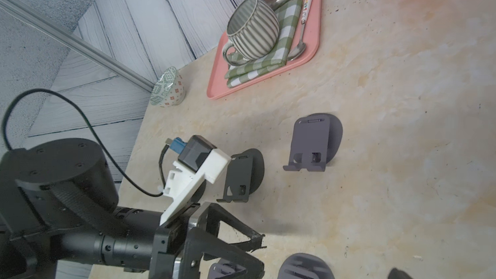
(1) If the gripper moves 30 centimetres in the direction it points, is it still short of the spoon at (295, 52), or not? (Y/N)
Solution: Y.
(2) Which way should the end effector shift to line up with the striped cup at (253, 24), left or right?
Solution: left
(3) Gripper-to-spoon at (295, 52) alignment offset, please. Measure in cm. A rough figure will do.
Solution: right: 2, up: 5
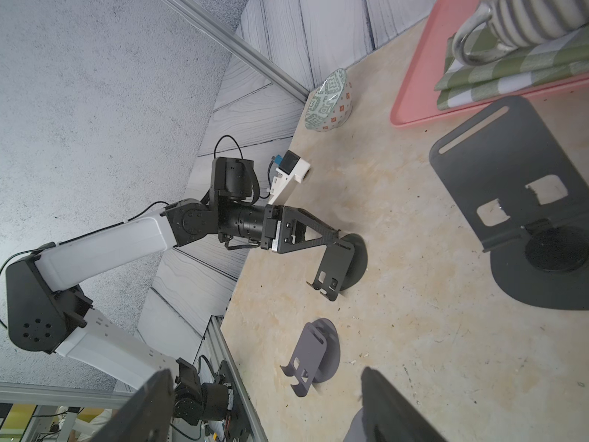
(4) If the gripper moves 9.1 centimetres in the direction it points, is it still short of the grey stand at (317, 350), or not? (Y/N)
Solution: Y.
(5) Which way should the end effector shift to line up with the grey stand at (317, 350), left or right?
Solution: right
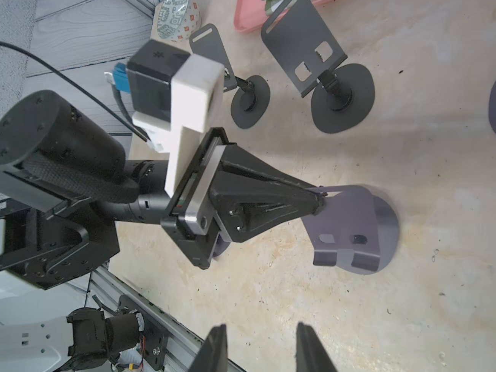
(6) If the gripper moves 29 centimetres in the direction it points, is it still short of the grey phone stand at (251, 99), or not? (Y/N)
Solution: Y.
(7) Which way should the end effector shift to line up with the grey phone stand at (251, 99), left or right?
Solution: left
